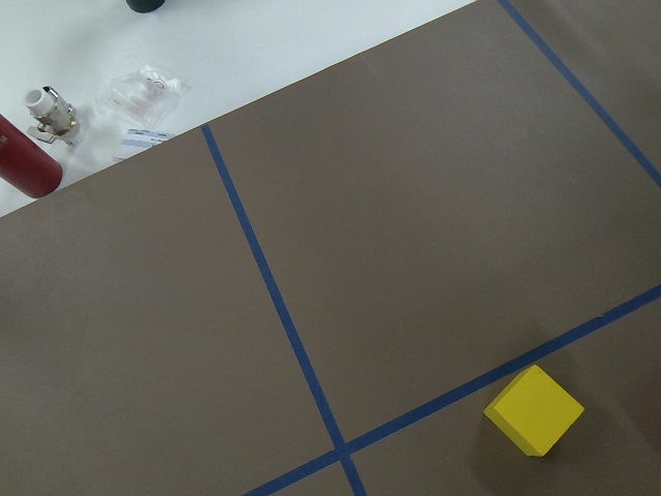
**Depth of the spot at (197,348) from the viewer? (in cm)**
Roughly 47.9 centimeters.

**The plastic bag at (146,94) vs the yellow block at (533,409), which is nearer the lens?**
The closer one is the yellow block.

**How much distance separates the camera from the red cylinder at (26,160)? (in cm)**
63.4 centimeters, roughly.

